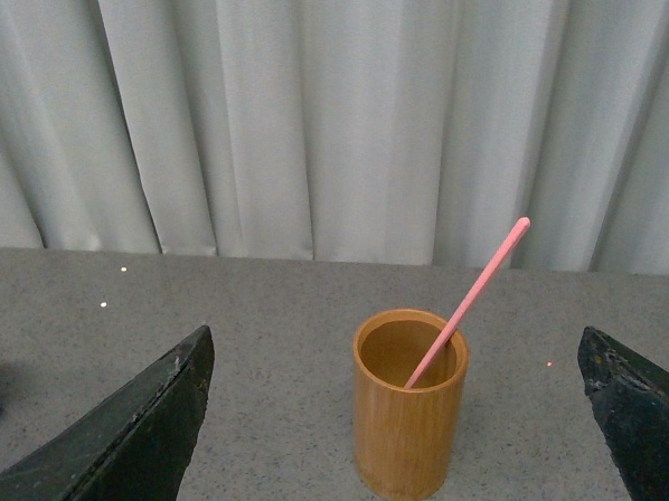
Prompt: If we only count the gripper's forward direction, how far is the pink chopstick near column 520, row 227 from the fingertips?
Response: 18.7 centimeters

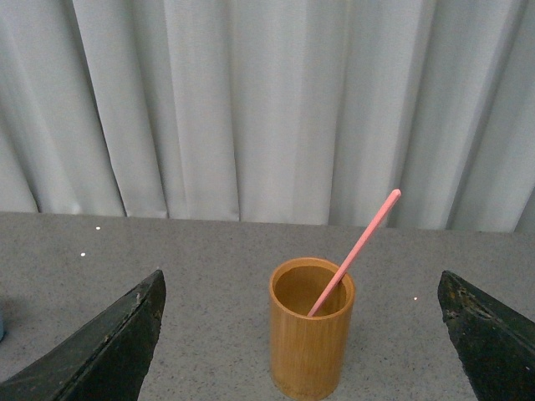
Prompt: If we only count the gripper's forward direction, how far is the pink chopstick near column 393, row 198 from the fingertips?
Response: 18.6 centimeters

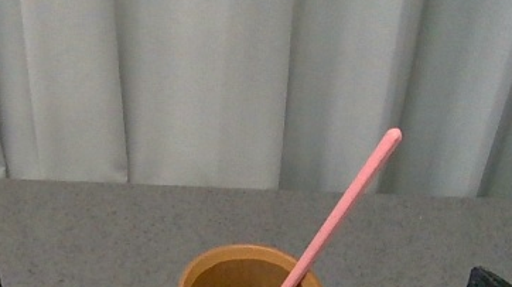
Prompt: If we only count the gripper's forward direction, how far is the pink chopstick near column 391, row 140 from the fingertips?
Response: 18.6 centimeters

